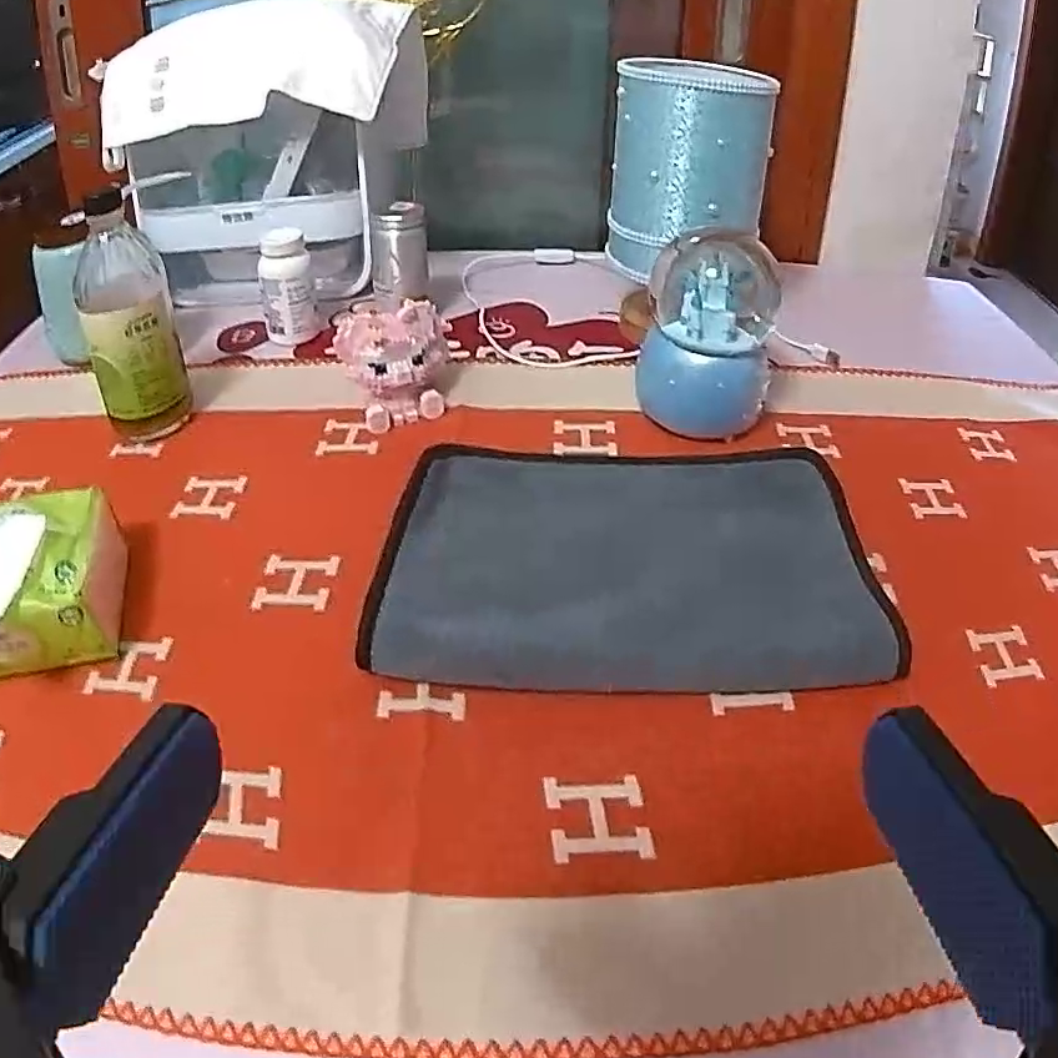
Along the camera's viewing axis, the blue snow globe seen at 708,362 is 52.6 centimeters out.
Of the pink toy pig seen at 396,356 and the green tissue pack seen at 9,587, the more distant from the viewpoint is the pink toy pig.
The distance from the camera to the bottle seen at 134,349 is 50.0 centimeters.
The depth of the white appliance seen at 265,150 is 64.5 centimeters.
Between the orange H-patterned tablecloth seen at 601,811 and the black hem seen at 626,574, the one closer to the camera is the orange H-patterned tablecloth.
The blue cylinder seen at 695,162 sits 55.4 centimeters from the camera.
